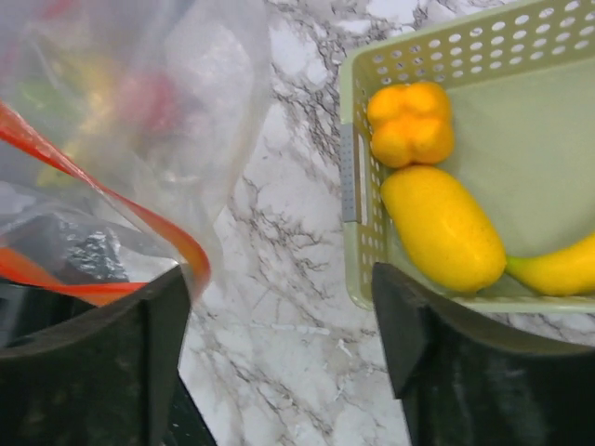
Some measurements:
3D distance between the yellow oval fruit at (x=442, y=228) and the pale green basket at (x=358, y=187) (mm)	68
estimated depth of the pale green basket at (x=358, y=187) (mm)	281
farther one between the lumpy orange-yellow fruit at (x=411, y=123) and the surface at (x=405, y=253)	surface at (x=405, y=253)
estimated depth of the yellow oval fruit at (x=442, y=228) (mm)	265
larger camera distance the banana at (x=559, y=269) or the surface at (x=309, y=212)	surface at (x=309, y=212)
distance camera to the surface at (x=85, y=132) (mm)	429
the surface at (x=137, y=79) distance from viewpoint (mm)	453
